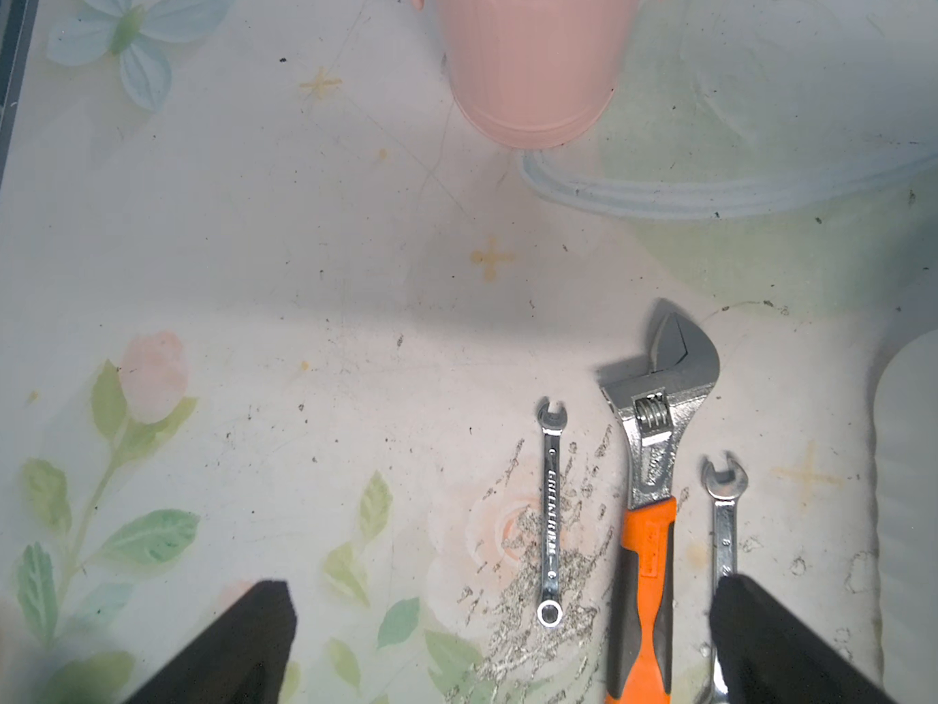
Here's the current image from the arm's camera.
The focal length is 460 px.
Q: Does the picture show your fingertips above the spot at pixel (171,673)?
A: Yes.
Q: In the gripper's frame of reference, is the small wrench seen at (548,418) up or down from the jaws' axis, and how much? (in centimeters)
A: Go 5.6 centimeters down.
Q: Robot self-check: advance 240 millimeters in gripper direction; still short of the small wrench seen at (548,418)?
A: no
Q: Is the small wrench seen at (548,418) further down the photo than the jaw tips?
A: No.
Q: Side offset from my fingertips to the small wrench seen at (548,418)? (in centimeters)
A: That's 2.4 centimeters right.
